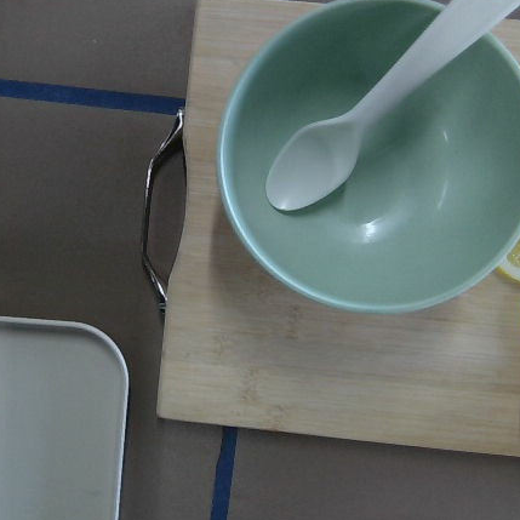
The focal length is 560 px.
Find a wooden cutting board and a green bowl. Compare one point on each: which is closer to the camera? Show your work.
Wooden cutting board: pixel (258, 356), depth ≈ 31.5 cm
Green bowl: pixel (434, 205), depth ≈ 27.6 cm
Depths: 27.6 < 31.5
Answer: green bowl
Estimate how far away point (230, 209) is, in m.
0.244
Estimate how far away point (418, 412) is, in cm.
31.5
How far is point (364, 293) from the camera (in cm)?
25.0
